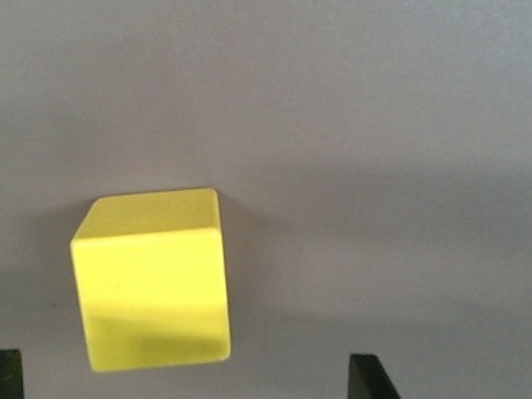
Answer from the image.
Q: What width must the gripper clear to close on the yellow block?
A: Around 5.0 centimetres.
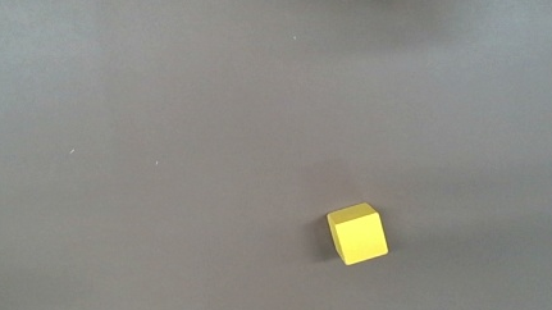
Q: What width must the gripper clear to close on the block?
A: Around 5.7 centimetres.
